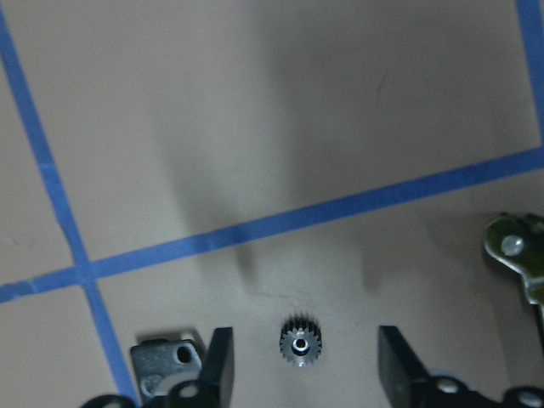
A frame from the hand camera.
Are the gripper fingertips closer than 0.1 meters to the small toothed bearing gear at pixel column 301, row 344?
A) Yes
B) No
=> A)
